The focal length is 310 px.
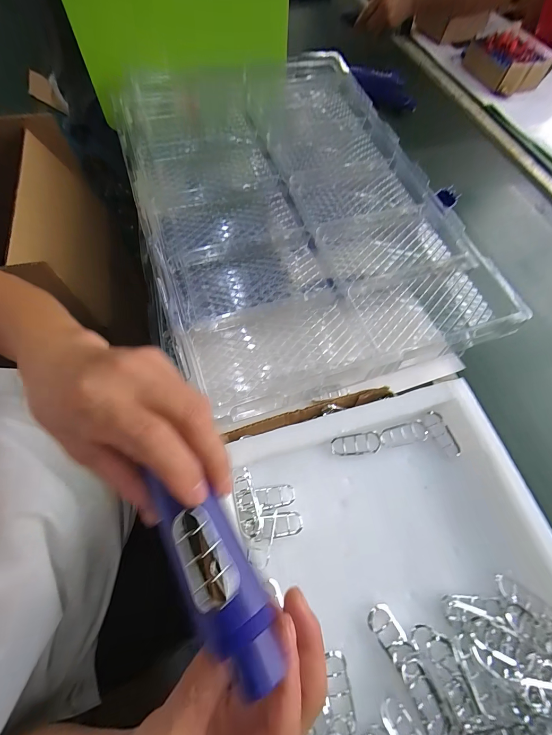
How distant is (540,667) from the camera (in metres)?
0.238

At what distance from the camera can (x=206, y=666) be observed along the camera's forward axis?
171 millimetres

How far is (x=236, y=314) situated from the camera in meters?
0.375

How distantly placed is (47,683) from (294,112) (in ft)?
2.798

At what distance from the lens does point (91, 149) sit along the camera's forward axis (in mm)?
1091

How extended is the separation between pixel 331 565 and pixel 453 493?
5.50 inches

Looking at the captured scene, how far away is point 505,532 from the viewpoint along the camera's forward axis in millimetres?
283

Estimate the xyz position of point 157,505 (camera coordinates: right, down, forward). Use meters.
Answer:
(-0.073, 0.085, 0.189)

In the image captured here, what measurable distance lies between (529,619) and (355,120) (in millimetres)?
687

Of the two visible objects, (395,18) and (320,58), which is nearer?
(320,58)

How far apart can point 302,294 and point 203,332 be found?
135 mm

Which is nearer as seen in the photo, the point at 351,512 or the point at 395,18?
the point at 351,512

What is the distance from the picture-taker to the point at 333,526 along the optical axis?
0.957 feet

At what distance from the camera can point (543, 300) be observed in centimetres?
65.2

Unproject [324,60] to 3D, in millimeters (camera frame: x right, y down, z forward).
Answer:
(93, -596, 592)

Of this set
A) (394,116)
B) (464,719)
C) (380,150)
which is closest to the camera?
(464,719)

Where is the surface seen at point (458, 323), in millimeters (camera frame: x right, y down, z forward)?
(232, -56, 388)

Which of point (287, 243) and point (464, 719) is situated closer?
point (464, 719)

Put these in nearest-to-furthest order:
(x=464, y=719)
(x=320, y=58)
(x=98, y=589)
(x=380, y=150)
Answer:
(x=464, y=719)
(x=98, y=589)
(x=380, y=150)
(x=320, y=58)

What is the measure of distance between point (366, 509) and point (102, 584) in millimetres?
318

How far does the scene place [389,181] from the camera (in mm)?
479

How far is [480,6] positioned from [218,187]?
88.9 cm

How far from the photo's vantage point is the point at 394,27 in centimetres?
75.1
